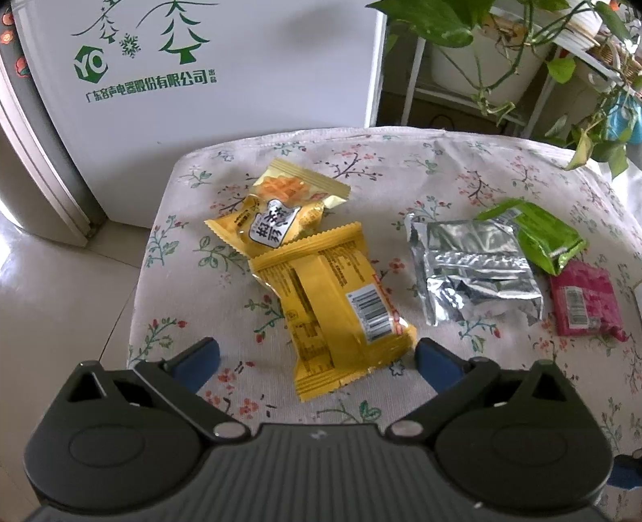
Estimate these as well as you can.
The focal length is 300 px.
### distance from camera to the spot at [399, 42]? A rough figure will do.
15 inches

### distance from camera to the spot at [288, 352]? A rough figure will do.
6 inches

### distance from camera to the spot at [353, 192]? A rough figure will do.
9 inches

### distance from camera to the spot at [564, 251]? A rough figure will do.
6 inches

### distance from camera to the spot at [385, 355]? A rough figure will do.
5 inches

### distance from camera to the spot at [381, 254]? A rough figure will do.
7 inches

